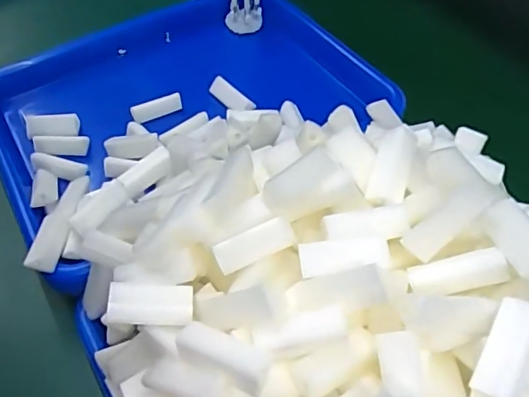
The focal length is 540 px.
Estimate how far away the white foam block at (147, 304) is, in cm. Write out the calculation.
Endpoints: (107, 303), (192, 305)
Physical size ≈ 4.6 cm
Apparent size = √((192 − 107)² + (305 − 303)²) = 85 px
Depth = focal length × physical size / apparent size = 540 × 4.6 / 85 = 29.2 cm
